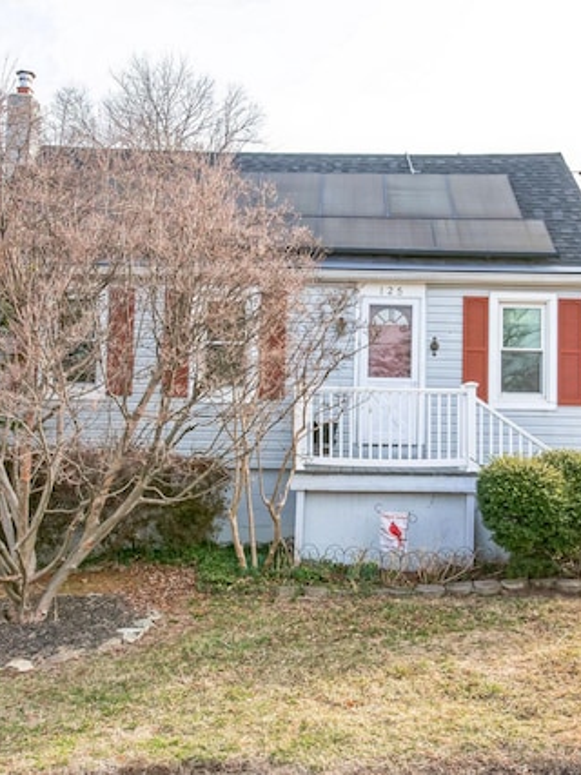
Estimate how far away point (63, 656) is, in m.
5.11
